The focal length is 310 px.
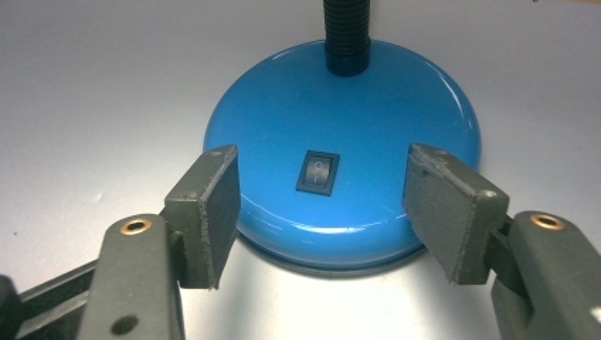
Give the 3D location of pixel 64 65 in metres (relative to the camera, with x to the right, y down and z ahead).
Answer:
(-0.196, -0.086, 0.254)

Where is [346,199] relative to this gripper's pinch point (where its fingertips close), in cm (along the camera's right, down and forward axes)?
(1.1, 0.6, 1.8)

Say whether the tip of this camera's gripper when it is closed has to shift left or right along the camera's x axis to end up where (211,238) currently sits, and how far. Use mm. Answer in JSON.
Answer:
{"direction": "left", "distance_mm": 30}

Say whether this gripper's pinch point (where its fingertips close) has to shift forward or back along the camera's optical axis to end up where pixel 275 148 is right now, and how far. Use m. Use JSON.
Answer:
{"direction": "forward", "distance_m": 0.036}

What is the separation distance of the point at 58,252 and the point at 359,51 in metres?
0.19

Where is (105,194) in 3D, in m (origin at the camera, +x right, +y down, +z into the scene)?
(-0.112, 0.014, 0.176)

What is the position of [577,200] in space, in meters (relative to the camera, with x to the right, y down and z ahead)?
(0.129, 0.014, 0.142)

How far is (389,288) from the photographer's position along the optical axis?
0.13m

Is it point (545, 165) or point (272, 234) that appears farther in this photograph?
point (545, 165)

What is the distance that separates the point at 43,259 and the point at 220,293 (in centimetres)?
9.9

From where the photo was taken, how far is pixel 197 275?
7.5cm

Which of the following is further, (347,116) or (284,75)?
(284,75)

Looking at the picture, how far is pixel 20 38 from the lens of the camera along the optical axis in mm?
286

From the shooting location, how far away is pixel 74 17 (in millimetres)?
299

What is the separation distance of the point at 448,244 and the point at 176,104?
7.54 inches

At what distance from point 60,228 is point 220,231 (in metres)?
0.14

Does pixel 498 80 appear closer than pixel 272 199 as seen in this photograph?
No

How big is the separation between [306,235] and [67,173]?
0.528ft

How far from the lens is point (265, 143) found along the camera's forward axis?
0.15 meters

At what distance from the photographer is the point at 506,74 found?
0.624 ft

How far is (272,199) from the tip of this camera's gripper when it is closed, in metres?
0.03

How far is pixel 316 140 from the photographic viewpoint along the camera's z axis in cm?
14.7

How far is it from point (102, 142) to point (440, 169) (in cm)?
20.4

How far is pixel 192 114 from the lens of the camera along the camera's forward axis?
205 millimetres

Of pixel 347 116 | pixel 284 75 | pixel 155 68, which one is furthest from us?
pixel 155 68

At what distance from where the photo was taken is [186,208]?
71 mm

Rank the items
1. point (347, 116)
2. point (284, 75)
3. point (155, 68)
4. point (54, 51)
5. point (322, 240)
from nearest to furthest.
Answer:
1. point (322, 240)
2. point (347, 116)
3. point (284, 75)
4. point (155, 68)
5. point (54, 51)
